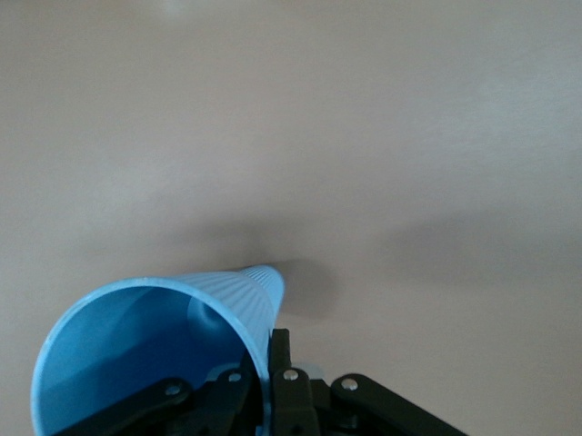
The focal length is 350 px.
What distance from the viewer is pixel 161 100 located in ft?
1.438

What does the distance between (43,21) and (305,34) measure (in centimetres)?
35.1

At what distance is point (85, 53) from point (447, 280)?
20.87 inches

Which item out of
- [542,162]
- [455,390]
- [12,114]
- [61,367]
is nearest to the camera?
[61,367]

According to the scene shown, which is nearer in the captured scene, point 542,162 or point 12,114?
point 542,162

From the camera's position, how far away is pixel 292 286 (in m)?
0.433

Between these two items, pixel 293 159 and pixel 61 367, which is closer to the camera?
pixel 61 367

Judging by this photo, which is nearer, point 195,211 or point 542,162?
point 542,162

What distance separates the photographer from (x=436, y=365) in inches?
16.06

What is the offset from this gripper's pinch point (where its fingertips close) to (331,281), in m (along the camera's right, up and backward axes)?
(0.056, -0.014, -0.258)

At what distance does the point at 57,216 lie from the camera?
1.616ft

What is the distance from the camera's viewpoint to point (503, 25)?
1.148ft

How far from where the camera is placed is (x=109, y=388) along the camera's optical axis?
15.2 cm

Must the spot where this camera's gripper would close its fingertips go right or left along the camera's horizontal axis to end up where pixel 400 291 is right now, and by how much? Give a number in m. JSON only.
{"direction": "right", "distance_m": 0.135}

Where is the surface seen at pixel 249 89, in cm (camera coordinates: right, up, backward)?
(-5.1, 15.3, -41.3)

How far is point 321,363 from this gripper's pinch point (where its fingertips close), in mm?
305

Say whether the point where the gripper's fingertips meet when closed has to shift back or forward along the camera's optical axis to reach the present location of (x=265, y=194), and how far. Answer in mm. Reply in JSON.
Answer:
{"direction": "forward", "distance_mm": 262}

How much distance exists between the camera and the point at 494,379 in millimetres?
396

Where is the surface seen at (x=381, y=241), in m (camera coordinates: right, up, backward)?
(0.101, -0.025, -0.403)

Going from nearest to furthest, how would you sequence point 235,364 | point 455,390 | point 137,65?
point 235,364 → point 455,390 → point 137,65

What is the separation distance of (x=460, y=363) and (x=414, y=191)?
20.7cm

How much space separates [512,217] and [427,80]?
0.171m

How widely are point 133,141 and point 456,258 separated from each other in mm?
419

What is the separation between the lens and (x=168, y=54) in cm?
42.9

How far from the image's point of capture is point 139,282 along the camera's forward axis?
0.417 ft

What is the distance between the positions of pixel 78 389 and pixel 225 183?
0.317 metres

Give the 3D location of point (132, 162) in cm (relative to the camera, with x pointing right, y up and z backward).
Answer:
(-21.0, 7.5, -45.7)
